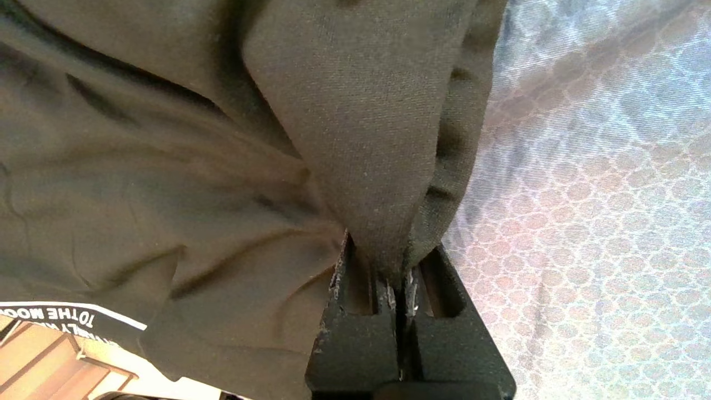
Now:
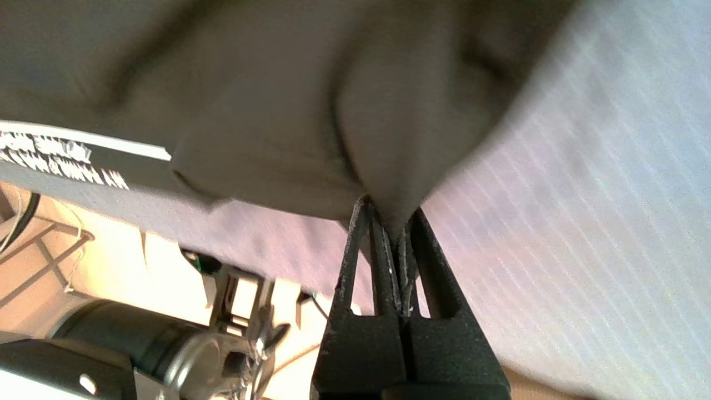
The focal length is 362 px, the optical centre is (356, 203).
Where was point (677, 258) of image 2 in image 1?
out of view
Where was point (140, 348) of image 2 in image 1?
out of view
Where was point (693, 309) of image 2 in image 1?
out of view
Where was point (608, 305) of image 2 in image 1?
out of view
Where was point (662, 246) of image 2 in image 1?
out of view
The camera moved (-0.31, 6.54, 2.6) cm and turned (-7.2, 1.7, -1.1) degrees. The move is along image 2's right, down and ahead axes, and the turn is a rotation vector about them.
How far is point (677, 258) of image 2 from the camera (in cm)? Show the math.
Match in image 1: out of view, so can't triangulate
Depth ~ 13.0 cm
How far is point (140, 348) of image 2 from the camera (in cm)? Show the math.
Match in image 1: out of view, so can't triangulate
Depth ~ 42.5 cm
